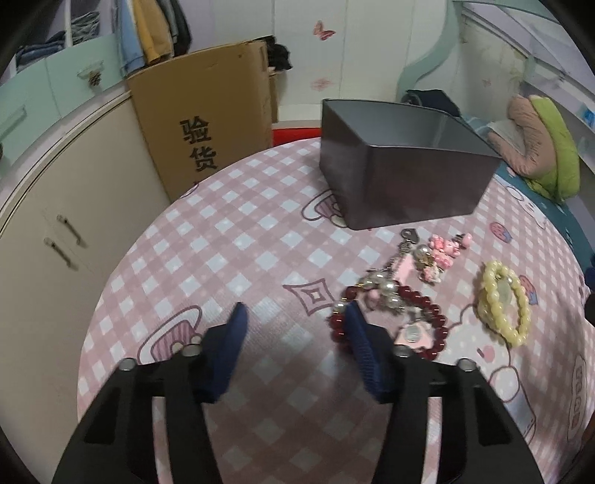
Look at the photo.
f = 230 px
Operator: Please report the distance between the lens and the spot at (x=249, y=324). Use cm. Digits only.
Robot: 12.4
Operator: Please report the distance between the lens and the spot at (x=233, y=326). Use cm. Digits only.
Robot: 9.4
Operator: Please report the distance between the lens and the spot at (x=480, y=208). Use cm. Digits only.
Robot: 18.5
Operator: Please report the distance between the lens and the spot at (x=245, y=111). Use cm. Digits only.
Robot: 62.1
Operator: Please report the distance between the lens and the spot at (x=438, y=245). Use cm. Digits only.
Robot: 15.0
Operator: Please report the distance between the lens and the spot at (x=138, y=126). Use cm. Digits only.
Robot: 59.6
